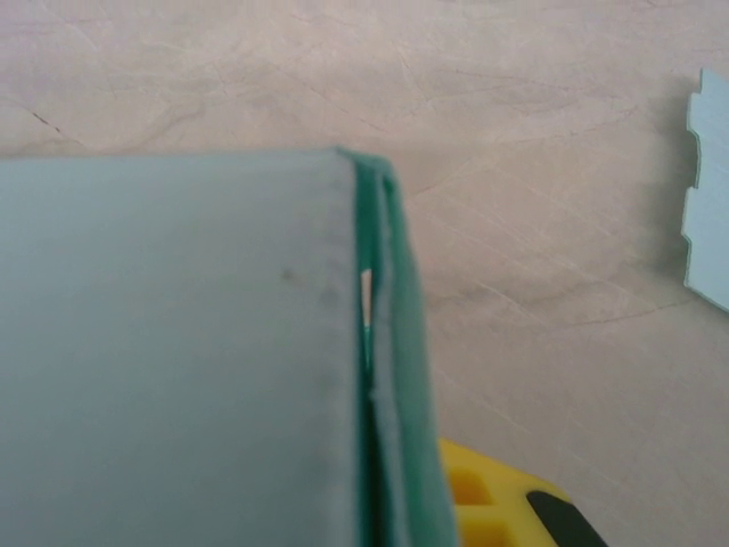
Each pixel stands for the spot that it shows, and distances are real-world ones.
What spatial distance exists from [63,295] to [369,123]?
125 mm

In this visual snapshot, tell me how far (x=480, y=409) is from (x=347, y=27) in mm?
173

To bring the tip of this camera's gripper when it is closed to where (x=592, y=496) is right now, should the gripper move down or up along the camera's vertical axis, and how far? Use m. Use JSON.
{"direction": "down", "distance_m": 0.029}

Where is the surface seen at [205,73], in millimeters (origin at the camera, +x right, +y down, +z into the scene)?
(-68, -89, 196)

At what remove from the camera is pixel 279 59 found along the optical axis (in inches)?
7.77

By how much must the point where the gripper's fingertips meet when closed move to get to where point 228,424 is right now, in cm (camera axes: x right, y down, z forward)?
(-3.5, 0.3, 2.0)

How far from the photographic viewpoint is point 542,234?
16.1cm

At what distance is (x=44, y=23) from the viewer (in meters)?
0.211

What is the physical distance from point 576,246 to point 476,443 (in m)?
0.078

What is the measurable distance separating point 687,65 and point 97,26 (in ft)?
0.871

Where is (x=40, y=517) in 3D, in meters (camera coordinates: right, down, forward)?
(-0.079, 0.060, 0.110)

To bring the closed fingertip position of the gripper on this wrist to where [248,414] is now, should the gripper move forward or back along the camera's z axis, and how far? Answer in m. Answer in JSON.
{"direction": "forward", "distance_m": 0.021}

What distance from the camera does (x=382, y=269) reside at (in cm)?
13.7

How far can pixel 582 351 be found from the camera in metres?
0.144

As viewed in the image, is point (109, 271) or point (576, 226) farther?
point (576, 226)

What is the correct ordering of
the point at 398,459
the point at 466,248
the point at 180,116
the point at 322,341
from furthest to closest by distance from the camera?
1. the point at 180,116
2. the point at 466,248
3. the point at 322,341
4. the point at 398,459

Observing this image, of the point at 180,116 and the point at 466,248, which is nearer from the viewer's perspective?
the point at 466,248

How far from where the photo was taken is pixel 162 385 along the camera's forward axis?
0.394ft

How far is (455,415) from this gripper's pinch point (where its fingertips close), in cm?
5.4

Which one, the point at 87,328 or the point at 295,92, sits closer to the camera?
the point at 87,328

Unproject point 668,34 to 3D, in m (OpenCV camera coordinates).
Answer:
(0.136, -0.106, 0.195)

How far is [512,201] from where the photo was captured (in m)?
0.166

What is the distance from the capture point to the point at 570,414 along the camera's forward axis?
0.450ft

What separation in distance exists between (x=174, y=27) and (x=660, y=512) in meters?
0.264

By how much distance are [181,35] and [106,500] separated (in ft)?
0.633

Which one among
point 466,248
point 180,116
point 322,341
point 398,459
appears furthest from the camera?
point 180,116

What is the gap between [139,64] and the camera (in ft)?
0.654
